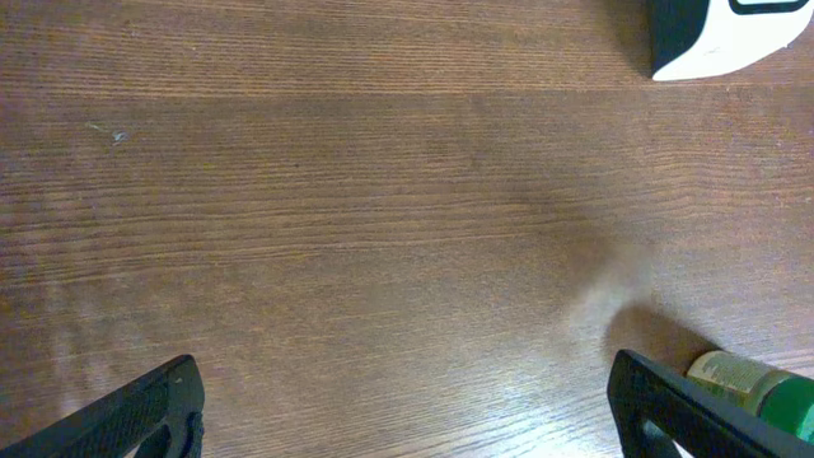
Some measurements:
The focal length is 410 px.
Camera view: the green-lidded jar left or right of the gripper? Use a full sentence.
The green-lidded jar lies to the gripper's right.
Tell me how much farther the gripper must advance to line up with the green-lidded jar. Use a full sentence.
The axial distance from the jaws to the green-lidded jar is 13.4 centimetres.
The green-lidded jar - up or down from the gripper axis in the wrist image? Use a full sentence.
Per the wrist feed, pointing the jaws at the green-lidded jar needs a move down.
